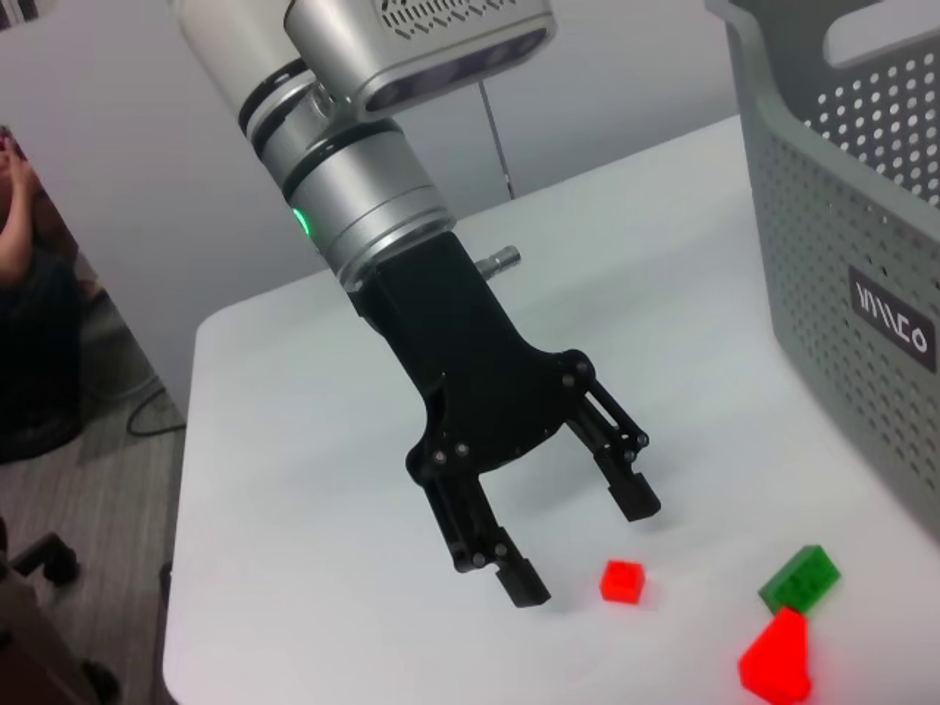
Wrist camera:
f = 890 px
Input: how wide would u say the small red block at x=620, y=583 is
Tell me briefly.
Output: Approximately 0.7 inches.
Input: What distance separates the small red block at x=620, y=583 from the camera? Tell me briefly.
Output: Approximately 15.2 inches.
